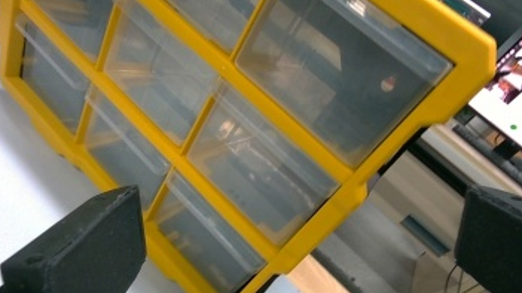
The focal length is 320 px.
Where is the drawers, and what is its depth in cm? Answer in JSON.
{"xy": [253, 146], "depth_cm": 25.0}
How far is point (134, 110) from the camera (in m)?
0.296
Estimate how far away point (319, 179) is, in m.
0.220
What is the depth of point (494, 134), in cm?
147.5
